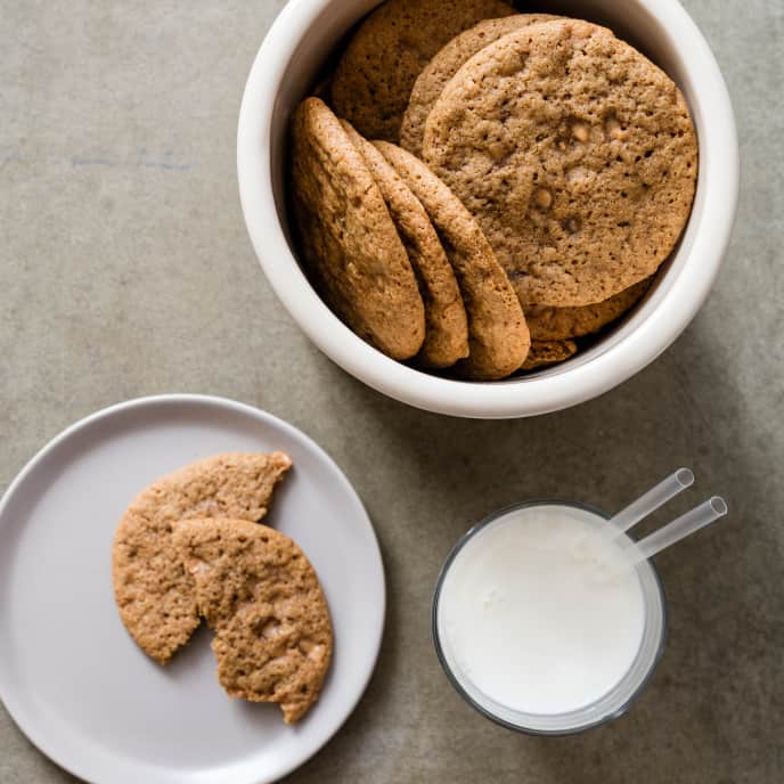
Check whether the clear plastic straw seen at x=678, y=529 measures more than 2 cm from side to side. (Y/N)
=> N
11 cm of clearance, enough for the glass rim seen at x=454, y=676? (Y/N)
=> Y
What's the depth of the glass rim seen at x=454, y=676 in this frame? Report lengths in cm. No need to be exact. Answer in a sentence.
=> As far as I can tell, the glass rim seen at x=454, y=676 is 48 cm from the camera.
How wide does the hand have to open to take the glass of milk seen at x=547, y=618? Report lengths in cm. No need to be exact. Answer in a sentence.
=> To grasp the glass of milk seen at x=547, y=618, the gripper must open about 8 cm.
The clear drinking glass seen at x=585, y=712: how wide? Report lengths in cm. No need to be exact. Answer in a sentence.
=> In reality, the clear drinking glass seen at x=585, y=712 is 8 cm wide.
